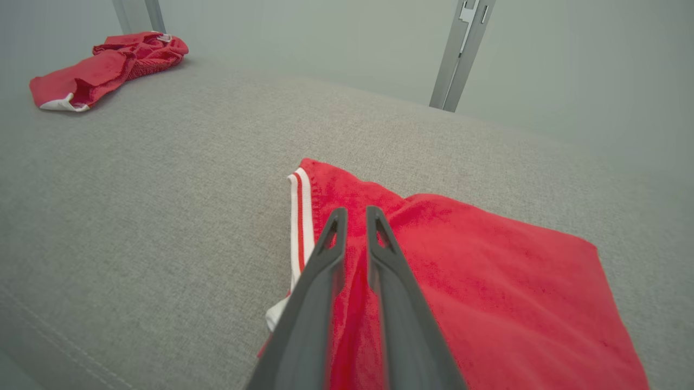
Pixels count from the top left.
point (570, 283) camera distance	164 mm
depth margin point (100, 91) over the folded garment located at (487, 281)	161 mm
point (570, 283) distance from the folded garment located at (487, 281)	58 mm
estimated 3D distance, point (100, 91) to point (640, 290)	580 mm
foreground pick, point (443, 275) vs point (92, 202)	point (443, 275)
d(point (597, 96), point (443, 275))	668 mm
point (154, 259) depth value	182 mm
